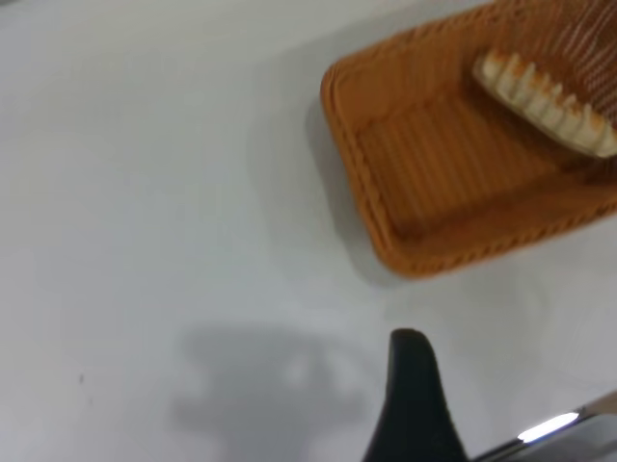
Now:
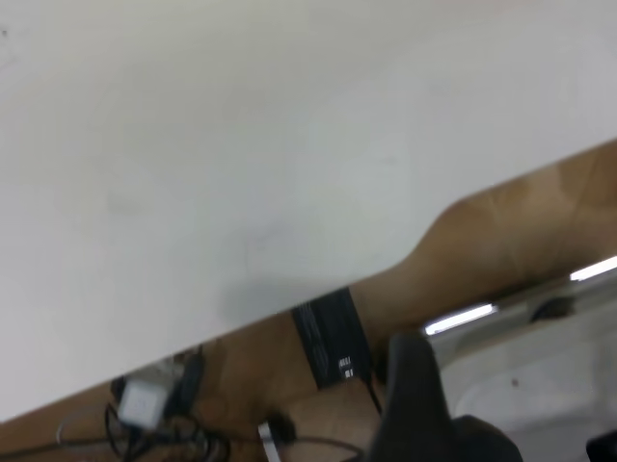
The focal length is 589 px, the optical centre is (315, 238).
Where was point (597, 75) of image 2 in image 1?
[500, 389]
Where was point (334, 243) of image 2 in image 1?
out of view
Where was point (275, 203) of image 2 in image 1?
out of view
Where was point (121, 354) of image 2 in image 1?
out of view
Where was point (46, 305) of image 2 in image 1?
out of view
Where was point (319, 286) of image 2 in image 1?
out of view
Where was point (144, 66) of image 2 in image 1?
[176, 399]
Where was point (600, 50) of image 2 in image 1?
[500, 370]
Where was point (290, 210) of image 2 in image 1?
out of view
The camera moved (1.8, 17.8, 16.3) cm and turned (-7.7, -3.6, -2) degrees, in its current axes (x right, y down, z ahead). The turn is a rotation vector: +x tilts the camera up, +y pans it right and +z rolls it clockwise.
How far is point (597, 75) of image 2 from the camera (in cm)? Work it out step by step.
In image 1: (500, 389)
Lens distortion: small
With the camera's turn undone = (500, 389) rotated by (7.7, 3.6, 2) degrees = (532, 316)
Disparity in y = 316 − 75 = 241 px
Pixels from centre = 316 − 238 = 78 px
Depth = (focal length × move down − pixels from centre × move ahead) ÷ disparity = (589 × 17.8 − 78 × 16.3) ÷ 241 = (10484.2 − 1271.4) ÷ 241 = 9212.8 ÷ 241 = 38.2 cm
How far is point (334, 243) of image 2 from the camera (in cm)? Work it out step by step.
In image 1: out of view, so can't triangulate
Depth by eye ≈ 38.3 cm
